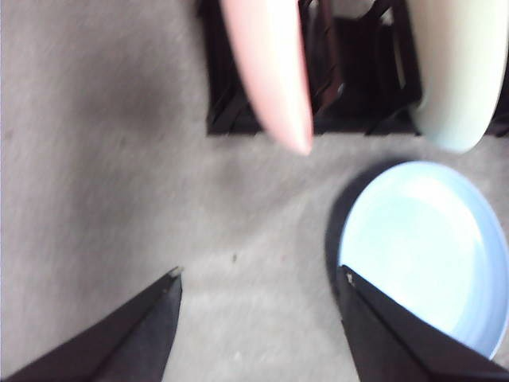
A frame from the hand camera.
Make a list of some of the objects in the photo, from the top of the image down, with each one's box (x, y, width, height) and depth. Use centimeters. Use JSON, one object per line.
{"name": "black dish rack", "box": [198, 0, 311, 137], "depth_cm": 35.2}
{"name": "light blue bowl", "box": [338, 162, 171, 196], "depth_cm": 36.0}

